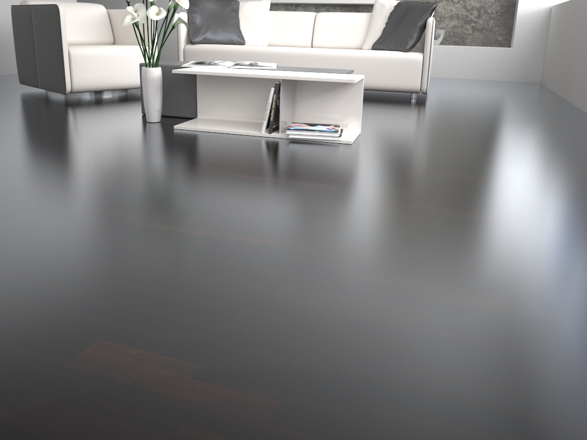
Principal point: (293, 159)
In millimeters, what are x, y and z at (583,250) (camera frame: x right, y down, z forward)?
(760, 239, 1321)

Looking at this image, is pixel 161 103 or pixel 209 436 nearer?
pixel 209 436

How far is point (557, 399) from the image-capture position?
2.56 feet

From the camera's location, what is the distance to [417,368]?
842 millimetres

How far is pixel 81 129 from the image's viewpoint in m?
2.64

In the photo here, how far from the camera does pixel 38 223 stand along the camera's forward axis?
4.59ft

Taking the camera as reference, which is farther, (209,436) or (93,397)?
(93,397)

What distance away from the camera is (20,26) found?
3844 mm

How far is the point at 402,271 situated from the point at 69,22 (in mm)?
3754

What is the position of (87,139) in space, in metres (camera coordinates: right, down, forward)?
(-0.99, -0.10, 2.42)

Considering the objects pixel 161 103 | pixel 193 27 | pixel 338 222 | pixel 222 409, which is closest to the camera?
pixel 222 409

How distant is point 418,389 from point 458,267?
0.47 meters

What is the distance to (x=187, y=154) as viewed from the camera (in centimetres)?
219

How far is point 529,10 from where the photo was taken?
582cm

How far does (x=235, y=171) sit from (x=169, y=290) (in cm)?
93

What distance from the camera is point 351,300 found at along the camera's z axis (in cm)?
105

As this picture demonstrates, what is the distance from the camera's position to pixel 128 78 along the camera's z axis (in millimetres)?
3843

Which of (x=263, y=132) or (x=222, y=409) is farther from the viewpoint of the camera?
(x=263, y=132)

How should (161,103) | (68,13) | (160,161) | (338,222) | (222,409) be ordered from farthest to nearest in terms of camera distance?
(68,13)
(161,103)
(160,161)
(338,222)
(222,409)

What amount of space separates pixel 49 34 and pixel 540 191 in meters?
3.26

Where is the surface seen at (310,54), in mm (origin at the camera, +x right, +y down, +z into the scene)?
(148, -891, 4268)

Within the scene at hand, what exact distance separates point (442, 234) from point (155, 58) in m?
3.15

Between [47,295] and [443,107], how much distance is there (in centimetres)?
327
